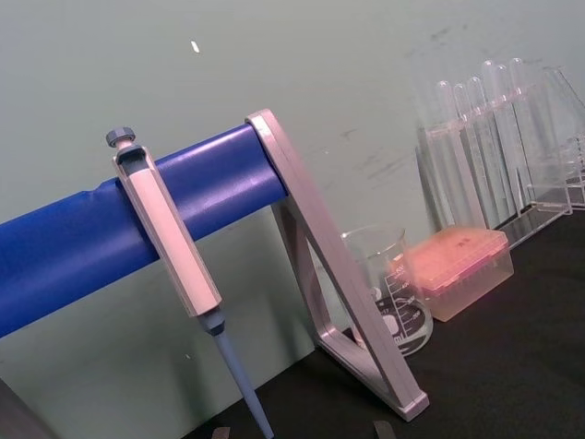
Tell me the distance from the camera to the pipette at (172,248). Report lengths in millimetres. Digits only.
224
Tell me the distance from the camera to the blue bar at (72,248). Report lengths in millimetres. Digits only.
230
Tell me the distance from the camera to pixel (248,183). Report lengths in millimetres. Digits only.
266
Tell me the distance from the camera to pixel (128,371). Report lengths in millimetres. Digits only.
381
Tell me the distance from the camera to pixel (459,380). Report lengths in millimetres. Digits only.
353
